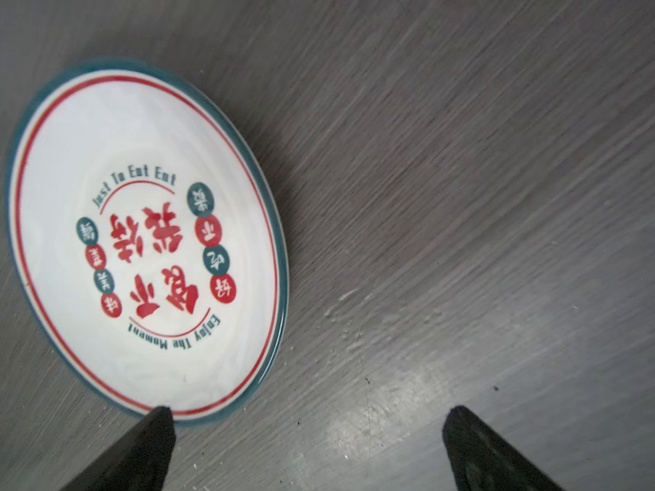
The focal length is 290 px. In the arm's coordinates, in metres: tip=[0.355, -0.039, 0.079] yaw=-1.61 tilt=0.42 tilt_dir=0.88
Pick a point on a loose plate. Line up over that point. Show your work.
Loose plate: at (147, 238)
Where the gripper would land: (358, 329)
Offset right in the picture ≈ -0.129 m
Offset up in the picture ≈ 0.041 m
Picture right, in the arm's axes = (cos(yaw), sin(yaw)) = (cos(-1.61), sin(-1.61)) = (-0.039, -0.999)
Picture up, in the arm's axes = (-sin(yaw), cos(yaw)) = (0.999, -0.039)
Move = offset right × picture right + offset up × picture up = -0.129 × (-0.039, -0.999) + 0.041 × (0.999, -0.039) = (0.046, 0.127) m
New position = tip + move = (0.355, -0.039) + (0.046, 0.127) = (0.401, 0.088) m
Distance to move = √(0.046² + 0.127²) = 0.135 m
Lined up already (within 0.02 m)? 0.135 ≥ 0.02, so no
